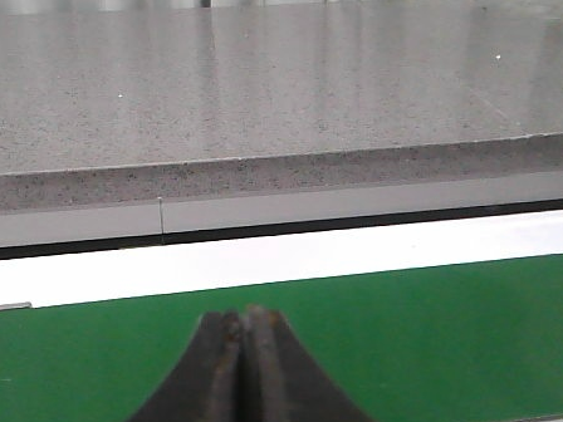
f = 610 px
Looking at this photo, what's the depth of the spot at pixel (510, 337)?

422 millimetres

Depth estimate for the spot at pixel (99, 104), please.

701 millimetres

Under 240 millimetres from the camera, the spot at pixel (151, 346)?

no

